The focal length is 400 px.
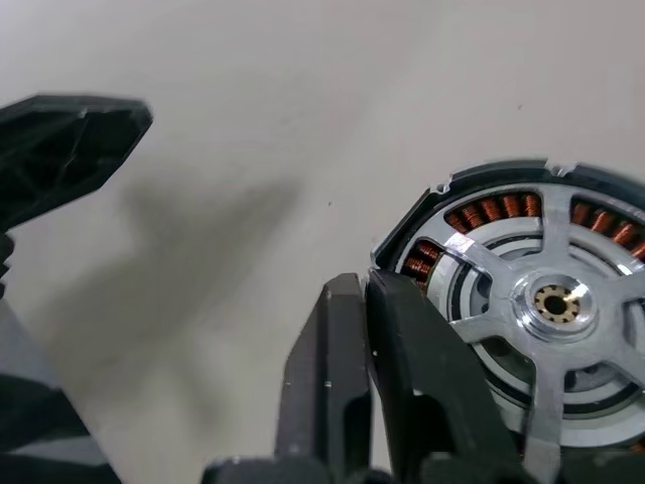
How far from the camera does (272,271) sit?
167mm

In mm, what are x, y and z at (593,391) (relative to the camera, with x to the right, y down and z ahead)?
(60, 33, 86)

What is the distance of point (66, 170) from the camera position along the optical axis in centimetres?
12.7

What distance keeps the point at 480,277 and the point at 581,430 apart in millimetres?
38

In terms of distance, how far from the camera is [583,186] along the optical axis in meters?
0.099

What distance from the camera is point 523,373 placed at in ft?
0.299

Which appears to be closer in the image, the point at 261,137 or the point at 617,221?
the point at 617,221

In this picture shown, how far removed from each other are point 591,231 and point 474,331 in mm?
37

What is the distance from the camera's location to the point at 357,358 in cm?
6.7

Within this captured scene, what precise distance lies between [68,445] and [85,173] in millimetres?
108

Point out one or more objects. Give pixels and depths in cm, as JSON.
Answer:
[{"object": "spoked rotor", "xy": [485, 264], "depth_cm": 9.6}, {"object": "motor housing", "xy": [495, 209], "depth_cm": 10.3}]

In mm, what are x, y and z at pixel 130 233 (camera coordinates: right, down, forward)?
(-91, -3, 193)

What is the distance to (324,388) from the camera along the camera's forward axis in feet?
0.205

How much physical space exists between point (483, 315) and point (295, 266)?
85mm

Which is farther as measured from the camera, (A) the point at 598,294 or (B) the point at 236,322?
(B) the point at 236,322

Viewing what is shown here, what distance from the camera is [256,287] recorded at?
6.57 inches

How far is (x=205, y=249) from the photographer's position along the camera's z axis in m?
0.181
